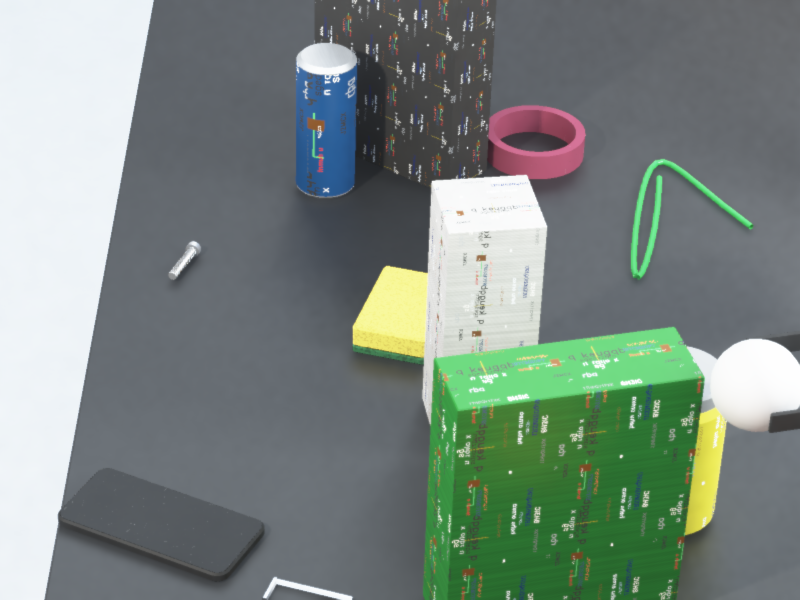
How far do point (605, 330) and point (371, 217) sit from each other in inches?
10.07

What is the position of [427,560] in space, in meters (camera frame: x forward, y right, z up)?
(1.634, 0.019, -0.183)

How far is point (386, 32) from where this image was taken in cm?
205.7

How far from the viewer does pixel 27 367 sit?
314.2cm

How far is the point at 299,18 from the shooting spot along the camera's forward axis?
237.1 centimetres

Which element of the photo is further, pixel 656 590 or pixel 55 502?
pixel 55 502

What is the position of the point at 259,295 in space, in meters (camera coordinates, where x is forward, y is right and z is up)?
(1.964, -0.118, 0.004)

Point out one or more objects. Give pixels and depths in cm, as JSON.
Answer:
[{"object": "box", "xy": [562, 469], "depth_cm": 154.8}]

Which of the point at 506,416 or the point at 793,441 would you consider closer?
the point at 506,416

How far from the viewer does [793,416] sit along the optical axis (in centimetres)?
150.4

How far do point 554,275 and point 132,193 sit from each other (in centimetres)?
39.0

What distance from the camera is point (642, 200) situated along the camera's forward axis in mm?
2097

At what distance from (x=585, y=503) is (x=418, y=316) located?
0.370 meters

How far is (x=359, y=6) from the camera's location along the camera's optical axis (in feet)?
6.769

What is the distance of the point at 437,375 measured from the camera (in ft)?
5.046

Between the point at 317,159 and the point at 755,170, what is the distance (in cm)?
41.1

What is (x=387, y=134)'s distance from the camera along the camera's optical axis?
211.3 cm

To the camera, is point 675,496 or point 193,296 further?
point 193,296
